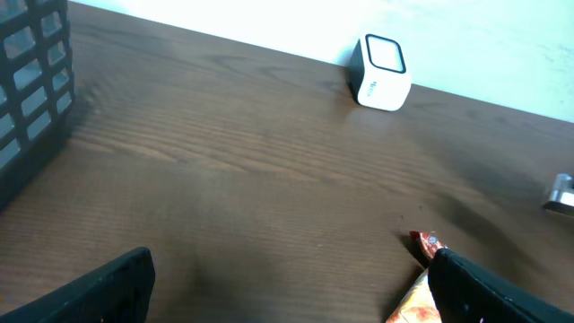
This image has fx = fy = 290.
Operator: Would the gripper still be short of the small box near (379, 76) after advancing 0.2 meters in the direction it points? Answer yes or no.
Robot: yes
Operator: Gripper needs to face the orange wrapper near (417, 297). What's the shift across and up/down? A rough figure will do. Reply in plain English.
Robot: The lateral and vertical move bringing the gripper in line with the orange wrapper near (417, 297) is 0.11 meters right and 0.13 meters down.
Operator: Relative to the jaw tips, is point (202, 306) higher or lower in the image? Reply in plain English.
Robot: In the image, point (202, 306) appears lower than the jaw tips.
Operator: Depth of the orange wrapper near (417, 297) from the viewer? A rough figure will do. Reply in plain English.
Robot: Along the camera's viewing axis, the orange wrapper near (417, 297) is 0.24 meters out.
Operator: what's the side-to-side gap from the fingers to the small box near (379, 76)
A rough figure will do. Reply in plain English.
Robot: The side offset from the fingertips to the small box near (379, 76) works out to 0.15 meters right.
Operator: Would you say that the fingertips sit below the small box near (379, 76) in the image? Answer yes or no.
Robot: Yes.
